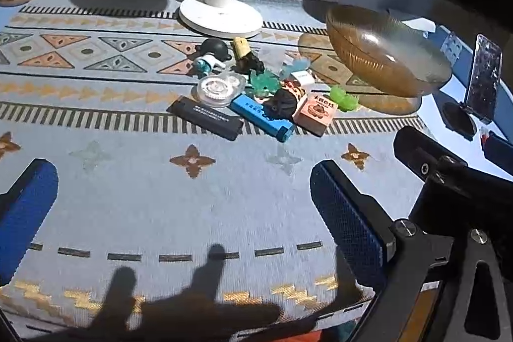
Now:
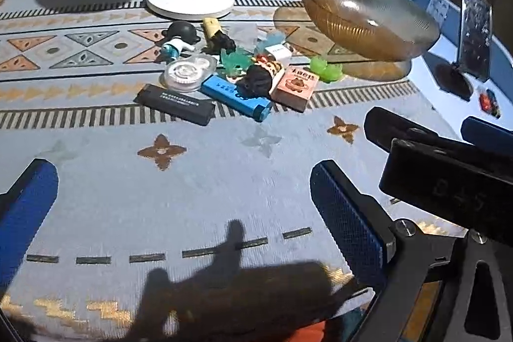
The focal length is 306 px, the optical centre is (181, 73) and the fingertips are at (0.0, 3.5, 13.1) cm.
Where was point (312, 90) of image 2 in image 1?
[332, 117]
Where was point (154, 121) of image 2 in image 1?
[185, 132]
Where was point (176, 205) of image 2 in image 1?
[204, 212]
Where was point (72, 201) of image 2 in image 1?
[105, 200]
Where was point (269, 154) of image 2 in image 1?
[289, 172]
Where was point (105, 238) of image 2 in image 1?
[137, 237]
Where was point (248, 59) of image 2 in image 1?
[276, 82]
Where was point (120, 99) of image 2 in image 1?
[153, 107]
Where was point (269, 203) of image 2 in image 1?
[287, 217]
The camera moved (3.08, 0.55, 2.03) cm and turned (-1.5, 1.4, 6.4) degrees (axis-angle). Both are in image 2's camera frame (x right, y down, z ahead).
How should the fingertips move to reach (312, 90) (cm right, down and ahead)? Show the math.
In image 1: (332, 117)
Lens distortion: too large to triangulate
Estimated depth ≈ 32.6 cm
Right of the camera ≈ 15.0 cm
Down from the camera ≈ 1.9 cm
From the fingertips = (right, down, depth) - fingertips = (15.0, 1.9, 32.6) - (0.0, 3.5, 13.1) = (15.0, -1.6, 19.5) cm
Would closing now pinch that exact spot? no
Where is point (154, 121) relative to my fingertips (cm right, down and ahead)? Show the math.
In image 1: (185, 132)
Lens distortion: small
With the camera's turn undone = (185, 132) rotated by (1.5, -1.4, -6.4) degrees = (184, 123)
Parallax in x = 184 - 154 = 30 px
Pixels from centre = 184 - 181 = 3 px
Depth = (focal length · move right - pixels from centre · move ahead) / parallax = (306 · 3.08 - 3 · 2.03) / 30 = (942.48 - 6.09) / 30 = 936.39 / 30 = 31.2 cm
Right of the camera = (x - centre x) · depth / focal length = (154 - 181) · 31.2 / 306 = -2.8 cm
Down from the camera = (y - centre y) · depth / focal length = (121 - 73) · 31.2 / 306 = 4.9 cm
From the fingertips = (right, down, depth) - fingertips = (-2.8, 4.9, 31.2) - (0.0, 3.5, 13.1) = (-2.8, 1.4, 18.1) cm
Would closing now pinch that exact spot? no
